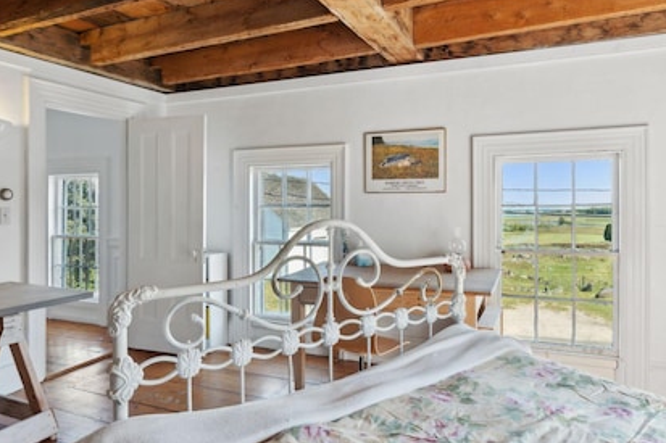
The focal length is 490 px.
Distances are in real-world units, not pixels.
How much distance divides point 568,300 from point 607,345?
14.6 inches

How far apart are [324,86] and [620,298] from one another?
2658mm

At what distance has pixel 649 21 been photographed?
2943mm

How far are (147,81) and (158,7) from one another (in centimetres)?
121

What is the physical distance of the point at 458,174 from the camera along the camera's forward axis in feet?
11.7

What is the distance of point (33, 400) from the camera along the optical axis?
2.76 meters

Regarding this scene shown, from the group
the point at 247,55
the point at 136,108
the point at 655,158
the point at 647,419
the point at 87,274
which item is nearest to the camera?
the point at 647,419

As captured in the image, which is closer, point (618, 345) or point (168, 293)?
point (168, 293)

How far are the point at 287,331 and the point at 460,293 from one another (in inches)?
38.4

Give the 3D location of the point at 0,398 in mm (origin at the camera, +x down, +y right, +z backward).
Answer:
(997, -1877, -2866)

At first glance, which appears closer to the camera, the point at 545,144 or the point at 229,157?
the point at 545,144

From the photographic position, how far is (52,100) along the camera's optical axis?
3575 millimetres

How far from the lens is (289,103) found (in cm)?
412

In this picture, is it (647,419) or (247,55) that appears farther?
(247,55)

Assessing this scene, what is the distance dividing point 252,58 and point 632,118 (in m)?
2.63

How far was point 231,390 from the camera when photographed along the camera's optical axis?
344 centimetres

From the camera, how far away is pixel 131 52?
3.31 meters

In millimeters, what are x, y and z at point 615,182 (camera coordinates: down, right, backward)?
(-263, 1887, -3201)

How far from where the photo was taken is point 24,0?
269cm

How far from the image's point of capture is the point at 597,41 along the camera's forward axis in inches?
122

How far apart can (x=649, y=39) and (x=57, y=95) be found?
13.4 feet

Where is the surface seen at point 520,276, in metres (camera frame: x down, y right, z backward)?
(0.39, 1.35, -3.51)

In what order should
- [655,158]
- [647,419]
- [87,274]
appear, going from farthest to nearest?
1. [87,274]
2. [655,158]
3. [647,419]
